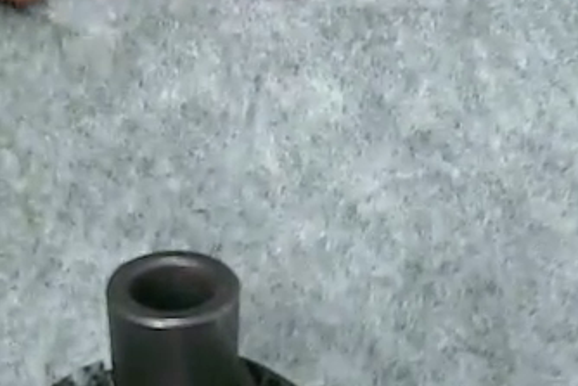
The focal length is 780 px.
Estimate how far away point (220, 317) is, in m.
0.112
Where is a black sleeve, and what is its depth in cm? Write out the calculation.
Pixel: (173, 367)
Edges: (113, 385), (245, 372)
Apparent size = √((245 - 113)² + (385 - 372)²) = 133 px
Real size ≈ 2.1 cm
Depth = focal length × real size / apparent size = 780 × 2.1 / 133 = 12.3 cm
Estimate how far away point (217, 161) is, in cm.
16.5
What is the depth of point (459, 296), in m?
0.180
